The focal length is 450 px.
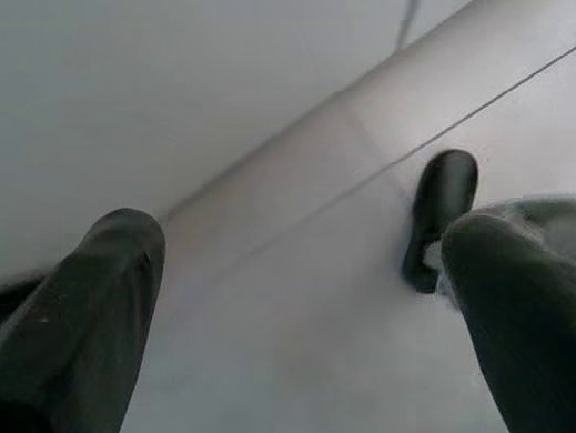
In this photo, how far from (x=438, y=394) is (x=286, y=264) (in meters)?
0.27

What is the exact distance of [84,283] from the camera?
2.71 inches

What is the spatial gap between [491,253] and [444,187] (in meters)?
0.52

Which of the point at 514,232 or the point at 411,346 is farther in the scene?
the point at 411,346

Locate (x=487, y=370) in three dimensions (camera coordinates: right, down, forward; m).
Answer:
(0.037, 0.028, 0.084)

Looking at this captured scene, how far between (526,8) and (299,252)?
424mm

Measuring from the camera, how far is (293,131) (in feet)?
2.01

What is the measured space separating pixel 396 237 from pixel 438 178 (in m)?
0.09

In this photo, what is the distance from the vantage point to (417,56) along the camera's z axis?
59.0 cm

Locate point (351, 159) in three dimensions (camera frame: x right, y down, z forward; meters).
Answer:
(0.085, -0.078, 0.616)

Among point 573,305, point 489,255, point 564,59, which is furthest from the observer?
point 564,59

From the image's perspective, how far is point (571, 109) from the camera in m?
0.58

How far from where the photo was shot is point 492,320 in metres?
0.08

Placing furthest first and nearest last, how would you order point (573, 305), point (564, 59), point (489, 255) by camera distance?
point (564, 59) > point (489, 255) > point (573, 305)

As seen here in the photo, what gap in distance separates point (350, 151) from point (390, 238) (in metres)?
0.13

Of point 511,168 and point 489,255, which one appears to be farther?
point 511,168

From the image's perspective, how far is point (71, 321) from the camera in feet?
0.20

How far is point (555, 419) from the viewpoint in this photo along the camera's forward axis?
0.216 ft

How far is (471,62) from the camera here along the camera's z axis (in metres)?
0.58

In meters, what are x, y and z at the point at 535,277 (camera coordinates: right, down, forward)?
(0.040, 0.010, 0.074)

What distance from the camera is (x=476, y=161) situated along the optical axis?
0.60 m
